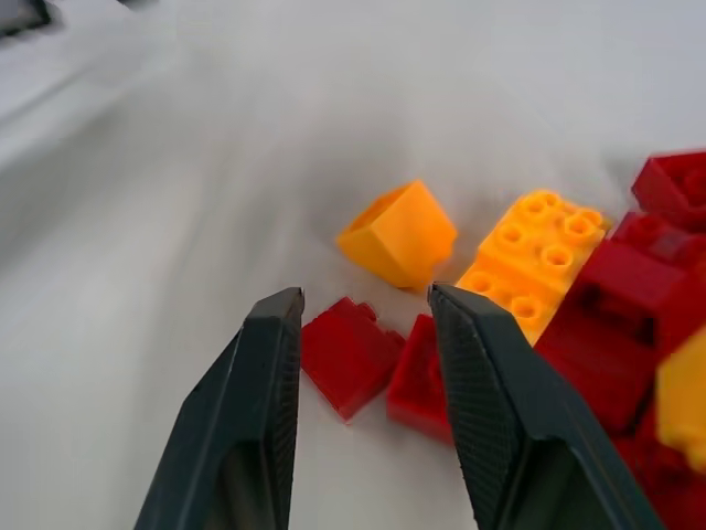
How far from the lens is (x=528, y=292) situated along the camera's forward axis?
14.0 cm

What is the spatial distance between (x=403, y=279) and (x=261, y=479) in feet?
0.37

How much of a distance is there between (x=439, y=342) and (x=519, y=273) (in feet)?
0.19

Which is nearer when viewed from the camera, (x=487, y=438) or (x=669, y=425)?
(x=487, y=438)

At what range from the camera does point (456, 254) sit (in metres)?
0.18

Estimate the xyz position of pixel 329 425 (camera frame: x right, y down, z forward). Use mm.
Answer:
(-6, 53, 143)

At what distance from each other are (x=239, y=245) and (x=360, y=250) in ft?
0.19

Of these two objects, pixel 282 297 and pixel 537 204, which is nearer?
pixel 282 297

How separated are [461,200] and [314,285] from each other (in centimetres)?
7.5

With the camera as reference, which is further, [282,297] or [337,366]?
[337,366]

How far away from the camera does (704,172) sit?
0.16 metres

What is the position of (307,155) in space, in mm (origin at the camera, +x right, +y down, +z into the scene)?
(-20, -56, 223)

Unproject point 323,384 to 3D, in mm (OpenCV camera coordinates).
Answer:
(-7, 37, 136)

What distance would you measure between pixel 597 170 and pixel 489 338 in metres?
0.16

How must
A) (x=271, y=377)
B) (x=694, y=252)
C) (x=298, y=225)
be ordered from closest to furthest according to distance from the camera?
(x=271, y=377) < (x=694, y=252) < (x=298, y=225)

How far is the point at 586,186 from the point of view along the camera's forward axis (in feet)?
0.62

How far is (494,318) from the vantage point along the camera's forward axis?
76 millimetres

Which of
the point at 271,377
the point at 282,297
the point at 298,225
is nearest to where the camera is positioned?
the point at 271,377

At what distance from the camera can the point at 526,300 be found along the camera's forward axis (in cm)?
13.5

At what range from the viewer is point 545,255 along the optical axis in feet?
0.46

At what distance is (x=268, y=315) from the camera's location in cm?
7.9

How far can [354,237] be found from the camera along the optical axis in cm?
16.7

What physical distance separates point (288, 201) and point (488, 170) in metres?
0.09
